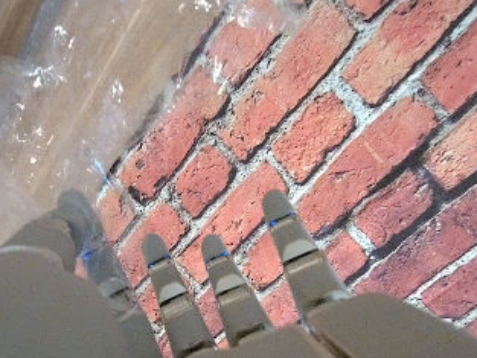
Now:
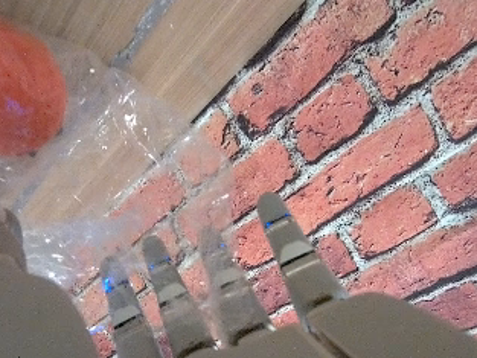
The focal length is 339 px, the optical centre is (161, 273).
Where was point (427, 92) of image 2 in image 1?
[268, 150]
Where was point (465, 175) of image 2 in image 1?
[315, 209]
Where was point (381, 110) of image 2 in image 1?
[239, 168]
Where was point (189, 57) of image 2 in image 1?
[52, 155]
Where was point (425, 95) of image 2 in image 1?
[268, 152]
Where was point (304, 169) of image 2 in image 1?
[192, 224]
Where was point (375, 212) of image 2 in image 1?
[257, 250]
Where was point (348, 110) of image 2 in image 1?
[214, 171]
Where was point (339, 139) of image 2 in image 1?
[213, 195]
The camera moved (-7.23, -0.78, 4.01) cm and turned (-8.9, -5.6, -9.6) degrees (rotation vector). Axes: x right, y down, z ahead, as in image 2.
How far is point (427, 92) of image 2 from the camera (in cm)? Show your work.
Match in image 1: (268, 150)
Lens distortion: small, but non-square pixels can throw off triangulation
Depth by eye ≈ 35.8 cm
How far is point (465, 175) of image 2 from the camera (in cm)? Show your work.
Match in image 1: (315, 209)
Lens distortion: small, but non-square pixels can throw off triangulation
Depth by eye ≈ 37.1 cm
